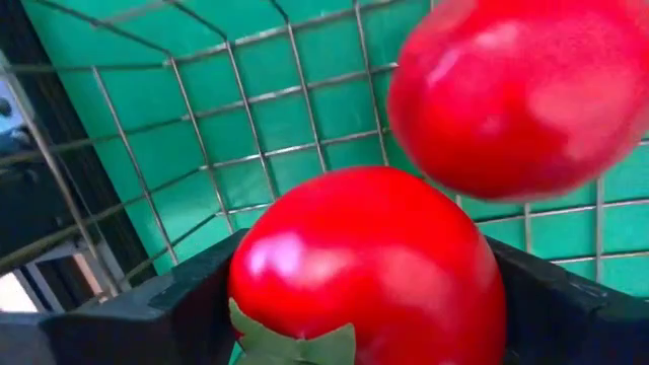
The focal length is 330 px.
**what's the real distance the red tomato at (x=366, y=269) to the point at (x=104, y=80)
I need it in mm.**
About 161mm.

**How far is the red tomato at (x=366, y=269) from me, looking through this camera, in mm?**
Approximately 62mm.

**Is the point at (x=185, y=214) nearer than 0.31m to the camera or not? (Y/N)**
Y

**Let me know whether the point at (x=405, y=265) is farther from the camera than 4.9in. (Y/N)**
N

